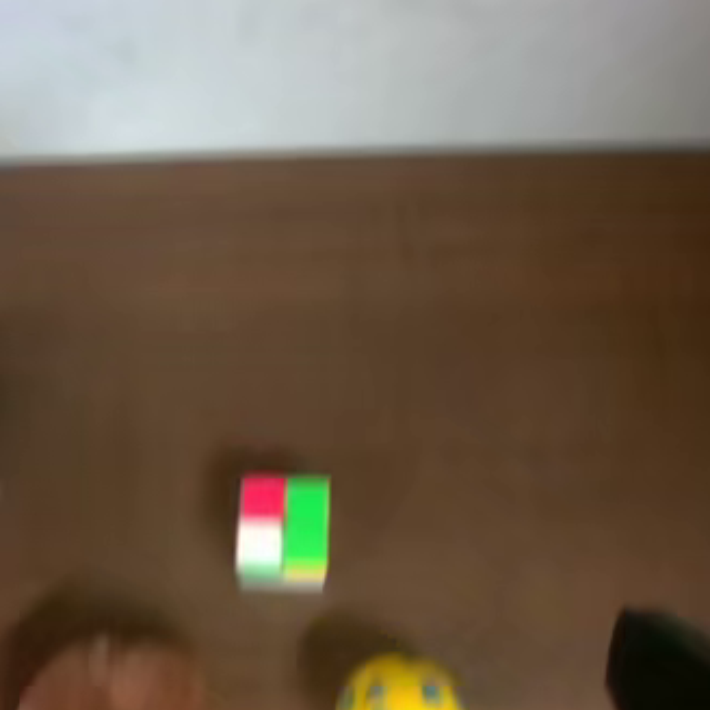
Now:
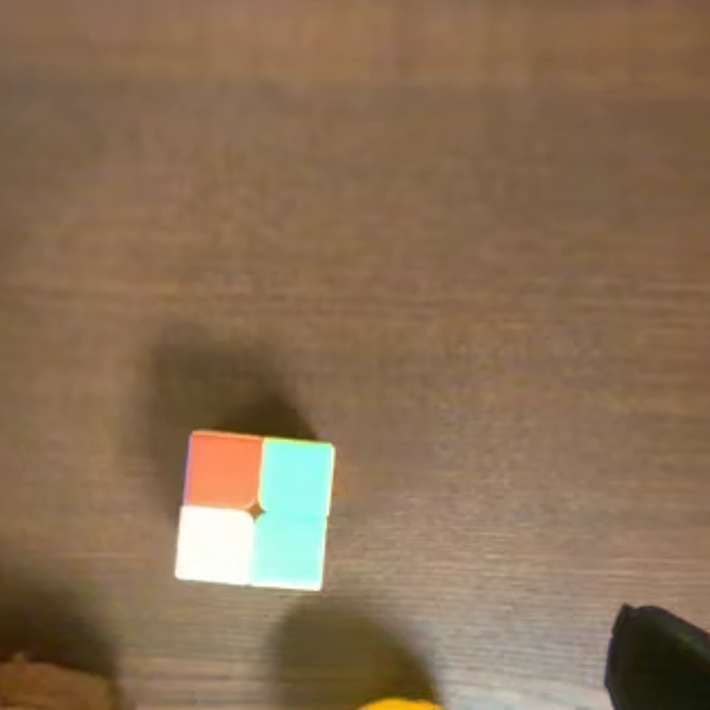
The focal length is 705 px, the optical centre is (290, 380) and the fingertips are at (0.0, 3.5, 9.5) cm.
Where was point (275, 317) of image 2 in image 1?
[292, 433]
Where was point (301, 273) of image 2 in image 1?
[307, 408]
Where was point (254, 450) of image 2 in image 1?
[281, 484]
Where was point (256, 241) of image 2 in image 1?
[278, 391]
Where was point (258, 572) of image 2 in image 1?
[285, 560]
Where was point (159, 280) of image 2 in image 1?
[218, 415]
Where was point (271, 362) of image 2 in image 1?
[290, 460]
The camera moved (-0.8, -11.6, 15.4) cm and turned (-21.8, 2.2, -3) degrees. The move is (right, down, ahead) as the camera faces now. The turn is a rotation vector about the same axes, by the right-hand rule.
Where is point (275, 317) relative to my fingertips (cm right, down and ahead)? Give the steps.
Same point in image 1: (292, 433)
Lens distortion: small
Corrected for the turn = (292, 433) rotated by (21.8, -2.2, 3) degrees = (268, 157)
Parallax in y = 157 - 317 = -160 px
Pixels from centre = 157 - 380 = -223 px
Depth = (focal length * move down - pixels from centre * move ahead) / parallax = (705 * (-11.6) - (-223) * 15.4) / (-160) = (-8178 - (-3434.2)) / (-160) = -4743.8 / (-160) = 29.6 cm
Right of the camera = (x - centre x) * depth / focal length = (275 - 290) * 29.6 / 705 = -0.6 cm
Down from the camera = (y - centre y) * depth / focal length = (317 - 380) * 29.6 / 705 = -2.6 cm
From the fingertips = (right, down, depth) - fingertips = (-0.6, -2.6, 29.6) - (0.0, 3.5, 9.5) = (-0.6, -6.1, 20.1) cm
Would closing now pinch that exact spot? no
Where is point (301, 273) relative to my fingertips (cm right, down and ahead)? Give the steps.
Same point in image 1: (307, 408)
Lens distortion: small
Corrected for the turn = (307, 408) rotated by (21.8, -2.2, 3) degrees = (286, 130)
Parallax in y = 130 - 273 = -143 px
Pixels from centre = 130 - 380 = -250 px
Depth = (focal length * move down - pixels from centre * move ahead) / parallax = (705 * (-11.6) - (-250) * 15.4) / (-143) = (-8178 - (-3850)) / (-143) = -4328 / (-143) = 30.3 cm
Right of the camera = (x - centre x) * depth / focal length = (301 - 290) * 30.3 / 705 = 0.5 cm
Down from the camera = (y - centre y) * depth / focal length = (273 - 380) * 30.3 / 705 = -4.6 cm
From the fingertips = (right, down, depth) - fingertips = (0.5, -4.6, 30.3) - (0.0, 3.5, 9.5) = (0.5, -8.1, 20.8) cm
Would closing now pinch that exact spot? no
